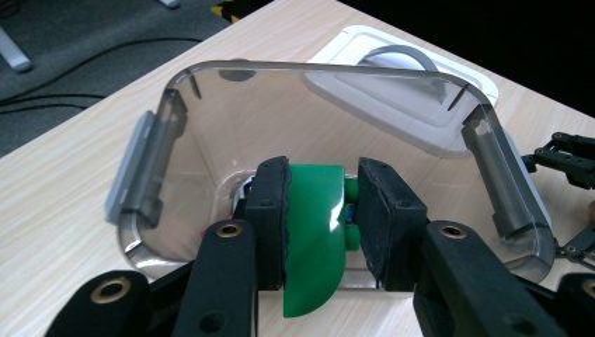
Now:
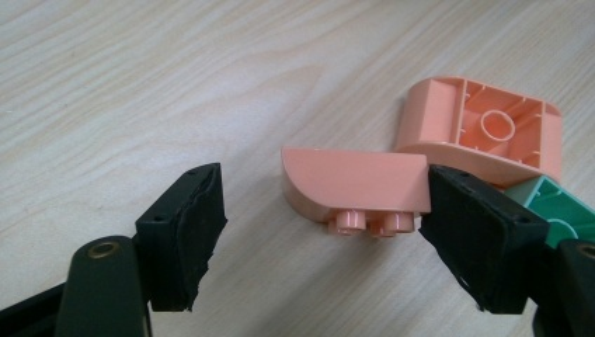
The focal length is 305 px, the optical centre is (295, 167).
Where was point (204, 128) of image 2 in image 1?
out of view
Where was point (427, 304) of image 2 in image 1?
out of view
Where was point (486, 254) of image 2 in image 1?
on the gripper
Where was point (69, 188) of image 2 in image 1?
out of view
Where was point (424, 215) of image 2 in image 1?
on the gripper
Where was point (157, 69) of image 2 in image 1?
out of view
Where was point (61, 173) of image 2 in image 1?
out of view
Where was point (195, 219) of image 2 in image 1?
on the gripper
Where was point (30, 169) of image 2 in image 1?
out of view
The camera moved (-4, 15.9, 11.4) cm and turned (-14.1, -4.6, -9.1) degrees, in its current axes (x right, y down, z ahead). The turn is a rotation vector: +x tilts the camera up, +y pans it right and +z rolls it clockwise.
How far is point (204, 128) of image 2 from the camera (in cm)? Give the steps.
Same point in image 1: out of view, so can't triangulate
Depth ≈ 13.3 cm
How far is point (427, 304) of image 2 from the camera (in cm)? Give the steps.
Same point in image 1: out of view, so can't triangulate
Depth ≈ 11.5 cm
